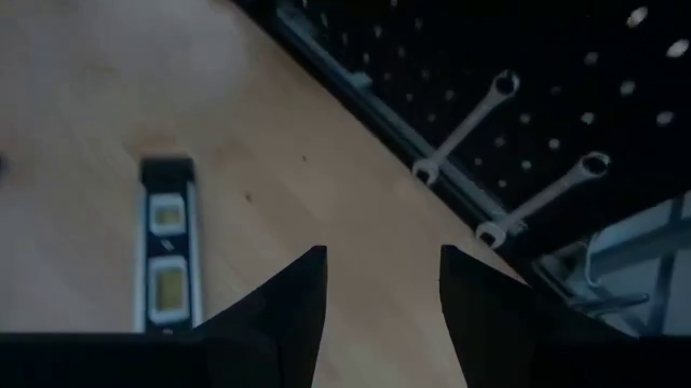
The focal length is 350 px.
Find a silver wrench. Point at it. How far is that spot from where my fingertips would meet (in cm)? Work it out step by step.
Where the fingertips would meet: pixel (381, 255), depth ≈ 10.9 cm
Silver wrench: pixel (504, 82), depth ≈ 29.5 cm
Ahead = object depth - fingertip depth = 29.5 - 10.9 = 18.6 cm
Right of the fingertips ≈ 12.2 cm
Down from the fingertips ≈ -11.4 cm
Total distance = √(ahead² + right² + down²) = √(18.6² + 12.2² + (-11.4)²) = 25.0 cm
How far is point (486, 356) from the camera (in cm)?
7.5
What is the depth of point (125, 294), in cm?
24.6
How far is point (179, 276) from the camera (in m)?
0.25
